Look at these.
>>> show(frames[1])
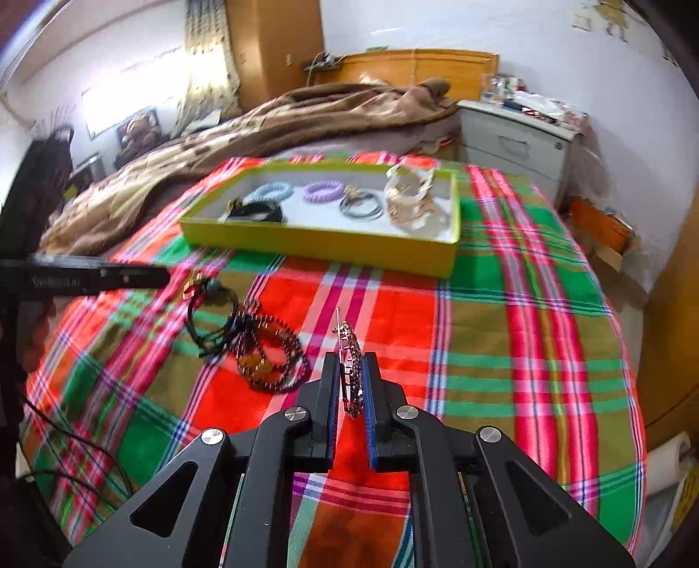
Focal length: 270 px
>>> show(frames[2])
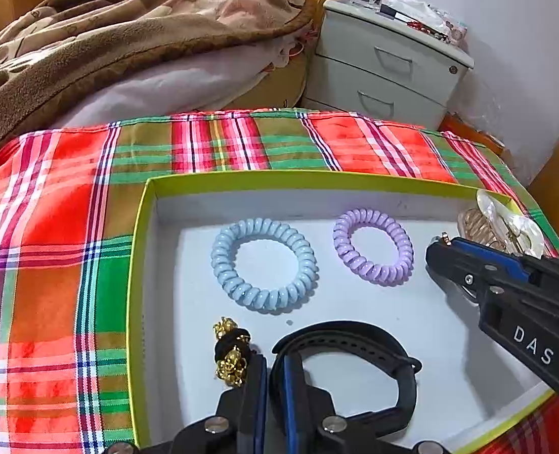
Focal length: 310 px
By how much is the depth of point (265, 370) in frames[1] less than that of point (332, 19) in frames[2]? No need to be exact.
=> 519 mm.
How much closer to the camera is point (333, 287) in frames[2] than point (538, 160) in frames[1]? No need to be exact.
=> 429 mm.
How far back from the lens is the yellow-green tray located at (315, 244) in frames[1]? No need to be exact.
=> 207 mm.
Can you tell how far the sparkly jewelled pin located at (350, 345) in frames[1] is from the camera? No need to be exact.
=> 134 mm.
